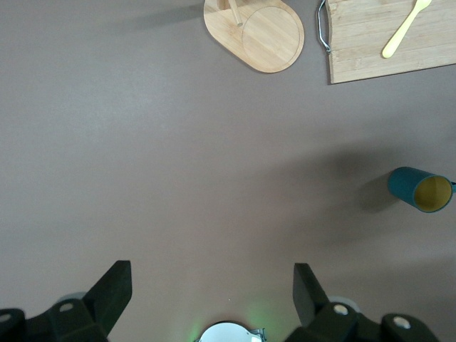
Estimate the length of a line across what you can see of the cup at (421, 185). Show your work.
Physical span ≈ 7.5 cm
Endpoints: (410, 205), (429, 172)
Span in pixels = √((429 - 410)² + (205 - 172)²) = 38 px
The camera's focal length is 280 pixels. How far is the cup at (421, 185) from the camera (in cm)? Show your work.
Distance = focal length × physical span / span in pixels = 280 × 7.5 / 38 = 55.3 cm
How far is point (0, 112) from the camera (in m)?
0.594
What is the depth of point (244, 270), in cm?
69.2
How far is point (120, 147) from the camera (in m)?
0.617
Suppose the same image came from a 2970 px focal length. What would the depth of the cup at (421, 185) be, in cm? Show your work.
Distance = focal length × physical span / span in pixels = 2970 × 7.5 / 38 = 586.2 cm
